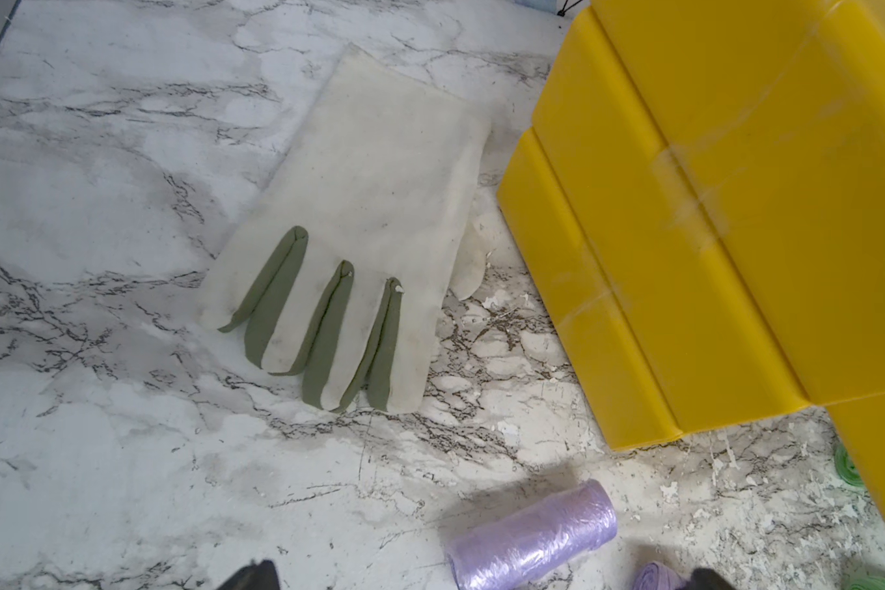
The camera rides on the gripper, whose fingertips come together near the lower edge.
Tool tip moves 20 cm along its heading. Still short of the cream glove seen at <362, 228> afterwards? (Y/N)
Y.

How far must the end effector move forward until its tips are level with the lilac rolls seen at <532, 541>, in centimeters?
Measured along the approach axis, the fingertips are short of the lilac rolls seen at <532, 541> by 10.9 cm.

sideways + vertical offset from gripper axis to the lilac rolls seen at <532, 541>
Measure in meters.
Aligning the claw with the lilac rolls seen at <532, 541> in the gripper frame takes 0.034 m right and 0.120 m down.

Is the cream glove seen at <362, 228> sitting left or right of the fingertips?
Relative to the end effector, the cream glove seen at <362, 228> falls on the left.

